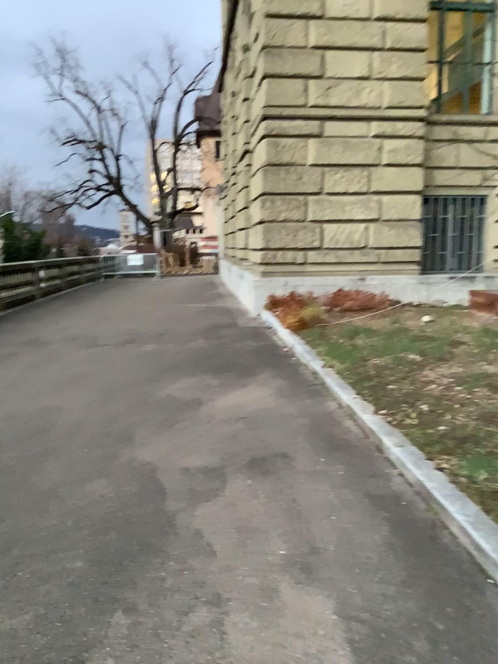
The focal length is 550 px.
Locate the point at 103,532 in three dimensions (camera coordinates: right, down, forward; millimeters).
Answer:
(-712, 1022, 2709)

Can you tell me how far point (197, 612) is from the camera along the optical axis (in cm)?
215

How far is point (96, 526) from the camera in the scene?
2.76 meters

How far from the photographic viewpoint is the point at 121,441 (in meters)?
3.89

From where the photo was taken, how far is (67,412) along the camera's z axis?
451cm

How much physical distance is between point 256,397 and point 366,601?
269 centimetres

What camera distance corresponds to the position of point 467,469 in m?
3.10

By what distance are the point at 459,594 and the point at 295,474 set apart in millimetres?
1244

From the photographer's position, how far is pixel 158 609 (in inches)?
85.4

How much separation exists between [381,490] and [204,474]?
1.04 metres

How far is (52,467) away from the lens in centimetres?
348

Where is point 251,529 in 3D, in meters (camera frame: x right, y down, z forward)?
(0.02, 1.01, 2.72)

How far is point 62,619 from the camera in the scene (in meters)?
2.11

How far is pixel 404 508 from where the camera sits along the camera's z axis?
2924mm

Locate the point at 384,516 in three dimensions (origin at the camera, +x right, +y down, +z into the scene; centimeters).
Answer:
(70, 99, 284)

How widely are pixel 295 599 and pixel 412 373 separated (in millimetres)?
3073
